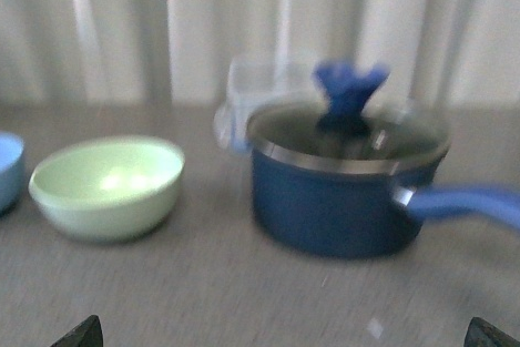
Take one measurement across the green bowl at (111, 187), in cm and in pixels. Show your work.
Actual span ≈ 12.5 cm
Opposite edges: (29, 187), (179, 187)
Apparent span = 179 - 29 = 150 px
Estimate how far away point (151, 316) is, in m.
0.30
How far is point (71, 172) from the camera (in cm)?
42.6
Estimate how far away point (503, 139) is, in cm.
54.5
